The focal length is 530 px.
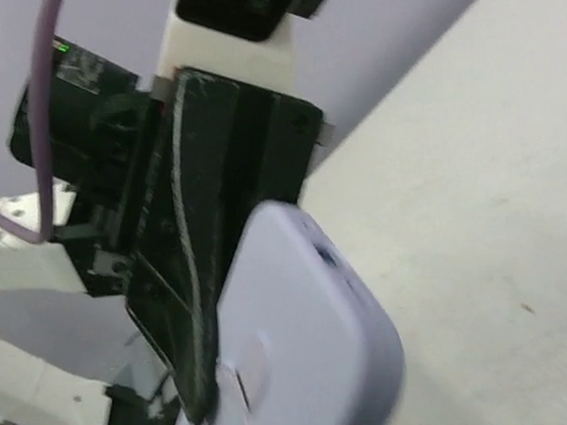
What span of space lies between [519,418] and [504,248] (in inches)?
5.09

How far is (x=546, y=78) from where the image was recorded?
1.577 feet

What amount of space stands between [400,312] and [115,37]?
48.2cm

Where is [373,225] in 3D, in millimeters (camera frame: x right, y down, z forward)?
(86, 13, 532)

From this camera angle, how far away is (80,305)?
0.73 metres

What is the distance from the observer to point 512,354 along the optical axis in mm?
404

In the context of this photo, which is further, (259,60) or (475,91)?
(475,91)

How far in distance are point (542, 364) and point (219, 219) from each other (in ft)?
1.05

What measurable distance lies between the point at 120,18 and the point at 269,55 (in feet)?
1.78

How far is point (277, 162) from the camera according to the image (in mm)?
178

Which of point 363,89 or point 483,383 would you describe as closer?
point 483,383

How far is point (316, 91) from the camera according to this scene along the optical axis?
2.233 ft

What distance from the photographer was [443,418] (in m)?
0.41

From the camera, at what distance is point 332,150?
2.195ft

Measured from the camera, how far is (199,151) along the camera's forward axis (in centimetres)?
16.4

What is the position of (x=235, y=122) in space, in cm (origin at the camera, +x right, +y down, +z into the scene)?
(-1.6, -2.9, 17.2)

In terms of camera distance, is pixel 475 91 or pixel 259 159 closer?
pixel 259 159

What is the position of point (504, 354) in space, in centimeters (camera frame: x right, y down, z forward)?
(16.2, 10.5, 40.8)

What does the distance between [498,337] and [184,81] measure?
341 mm

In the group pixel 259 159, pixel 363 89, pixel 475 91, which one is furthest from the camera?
pixel 363 89

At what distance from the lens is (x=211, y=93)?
0.557 ft

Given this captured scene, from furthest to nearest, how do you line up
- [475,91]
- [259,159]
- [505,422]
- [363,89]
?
[363,89] > [475,91] > [505,422] > [259,159]

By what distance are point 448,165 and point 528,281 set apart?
0.13 meters
